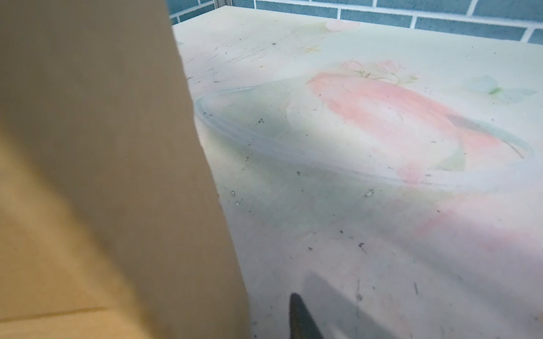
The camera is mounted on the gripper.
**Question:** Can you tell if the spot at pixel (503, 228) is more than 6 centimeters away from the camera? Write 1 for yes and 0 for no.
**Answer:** 1

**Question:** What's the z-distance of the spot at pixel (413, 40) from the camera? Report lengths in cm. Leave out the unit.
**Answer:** 32.6

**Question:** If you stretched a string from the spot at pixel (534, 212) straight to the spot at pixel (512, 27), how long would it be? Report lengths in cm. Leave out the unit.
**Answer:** 28.6

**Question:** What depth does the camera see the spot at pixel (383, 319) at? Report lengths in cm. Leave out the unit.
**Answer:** 11.6

